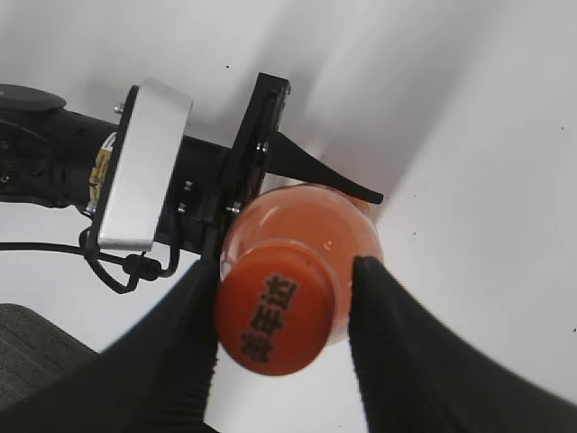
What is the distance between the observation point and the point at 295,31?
0.332 m

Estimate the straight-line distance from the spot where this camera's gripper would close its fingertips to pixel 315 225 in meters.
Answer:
0.027

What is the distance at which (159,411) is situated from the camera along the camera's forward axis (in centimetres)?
6.8

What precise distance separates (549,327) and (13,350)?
1.471 metres

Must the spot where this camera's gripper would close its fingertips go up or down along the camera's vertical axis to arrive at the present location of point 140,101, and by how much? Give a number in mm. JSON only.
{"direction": "up", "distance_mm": 65}

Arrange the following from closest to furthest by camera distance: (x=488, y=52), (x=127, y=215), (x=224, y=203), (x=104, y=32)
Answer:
1. (x=127, y=215)
2. (x=224, y=203)
3. (x=488, y=52)
4. (x=104, y=32)

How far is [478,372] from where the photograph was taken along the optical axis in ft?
0.228

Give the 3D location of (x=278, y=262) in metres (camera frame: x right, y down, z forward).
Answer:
(-0.003, 0.015, 0.106)

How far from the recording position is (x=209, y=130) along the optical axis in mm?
351

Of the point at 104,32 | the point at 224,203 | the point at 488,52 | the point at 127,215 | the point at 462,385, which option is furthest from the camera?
the point at 104,32

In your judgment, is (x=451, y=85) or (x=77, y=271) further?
(x=77, y=271)

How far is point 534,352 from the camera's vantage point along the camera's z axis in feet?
1.048

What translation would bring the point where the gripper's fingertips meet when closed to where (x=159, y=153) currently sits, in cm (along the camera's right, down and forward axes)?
(-5.3, -4.4, 6.1)

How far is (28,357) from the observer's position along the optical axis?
1.318m

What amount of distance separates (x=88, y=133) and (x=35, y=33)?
18.1 centimetres

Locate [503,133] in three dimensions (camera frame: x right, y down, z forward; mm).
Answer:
(149, -47, 311)

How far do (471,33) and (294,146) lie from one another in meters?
0.163

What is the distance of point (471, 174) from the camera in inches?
12.51

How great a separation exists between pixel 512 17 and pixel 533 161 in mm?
100

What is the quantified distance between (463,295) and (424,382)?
11.14 inches

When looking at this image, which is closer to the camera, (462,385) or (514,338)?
(462,385)

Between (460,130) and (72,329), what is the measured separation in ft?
1.175

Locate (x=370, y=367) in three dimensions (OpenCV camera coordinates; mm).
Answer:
(18, 38, 100)

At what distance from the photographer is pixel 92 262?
313mm

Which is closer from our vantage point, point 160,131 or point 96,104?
point 160,131

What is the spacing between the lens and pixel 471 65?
311 millimetres

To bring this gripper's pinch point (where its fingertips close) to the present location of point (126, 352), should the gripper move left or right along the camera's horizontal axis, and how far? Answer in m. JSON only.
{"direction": "left", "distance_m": 0.027}
